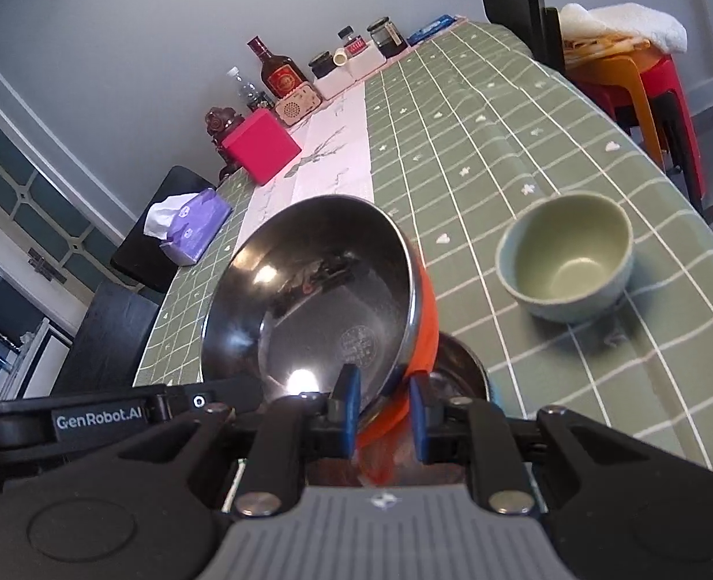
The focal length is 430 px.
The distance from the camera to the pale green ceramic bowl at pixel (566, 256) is twelve inches.
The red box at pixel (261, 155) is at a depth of thirty-four inches.
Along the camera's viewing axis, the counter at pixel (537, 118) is eighteen inches out.
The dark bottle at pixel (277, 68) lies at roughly forty inches from the camera.
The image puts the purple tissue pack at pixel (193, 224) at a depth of thirty-three inches.
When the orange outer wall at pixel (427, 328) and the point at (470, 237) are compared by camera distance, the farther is the point at (470, 237).
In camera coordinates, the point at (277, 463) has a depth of three inches.
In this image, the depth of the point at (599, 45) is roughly twenty-eight inches.
